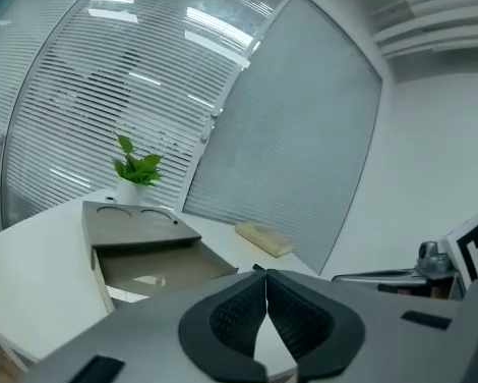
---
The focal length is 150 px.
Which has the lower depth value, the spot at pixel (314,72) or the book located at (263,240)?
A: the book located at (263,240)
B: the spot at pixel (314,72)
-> A
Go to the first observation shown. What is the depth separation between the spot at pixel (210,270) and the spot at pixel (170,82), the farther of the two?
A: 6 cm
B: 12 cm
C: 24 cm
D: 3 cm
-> C
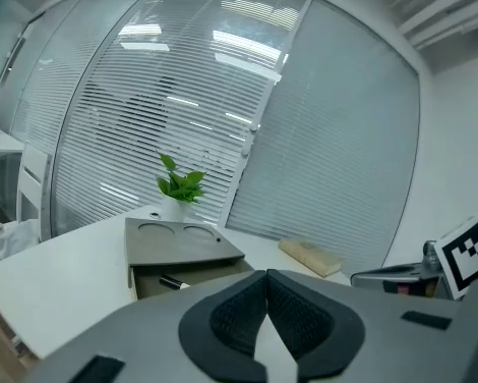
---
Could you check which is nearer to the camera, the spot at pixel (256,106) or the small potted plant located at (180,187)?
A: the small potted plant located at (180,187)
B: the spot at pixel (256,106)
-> A
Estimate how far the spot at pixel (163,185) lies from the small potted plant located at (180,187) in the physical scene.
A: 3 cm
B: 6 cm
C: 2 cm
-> B
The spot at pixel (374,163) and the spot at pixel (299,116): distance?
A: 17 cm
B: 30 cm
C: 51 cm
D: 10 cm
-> C
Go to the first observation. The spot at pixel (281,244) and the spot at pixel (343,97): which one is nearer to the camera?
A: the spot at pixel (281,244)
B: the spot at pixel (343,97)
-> A
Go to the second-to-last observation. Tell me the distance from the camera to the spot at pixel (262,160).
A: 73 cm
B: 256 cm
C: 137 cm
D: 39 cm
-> A
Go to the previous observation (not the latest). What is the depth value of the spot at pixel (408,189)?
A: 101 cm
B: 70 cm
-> B
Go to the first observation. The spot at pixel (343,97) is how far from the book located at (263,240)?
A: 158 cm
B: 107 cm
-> B
